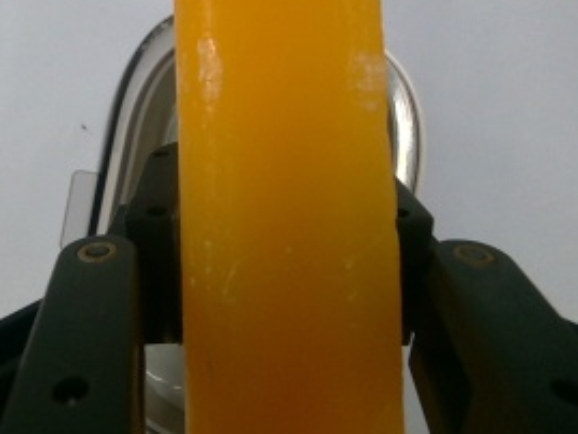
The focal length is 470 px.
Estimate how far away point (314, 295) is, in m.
0.073
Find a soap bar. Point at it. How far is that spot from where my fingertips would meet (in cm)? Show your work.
Where the fingertips would meet: pixel (248, 173), depth ≈ 10.8 cm
Soap bar: pixel (289, 241), depth ≈ 7.3 cm
Ahead = object depth − fingertip depth = 7.3 − 10.8 = -3.5 cm
Right of the fingertips ≈ 0.5 cm
Down from the fingertips ≈ 1.2 cm
Distance = √(ahead² + right² + down²) = √((-3.5)² + 0.5² + 1.2²) = 3.7 cm
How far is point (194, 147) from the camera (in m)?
0.076
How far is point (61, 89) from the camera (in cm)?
18.0
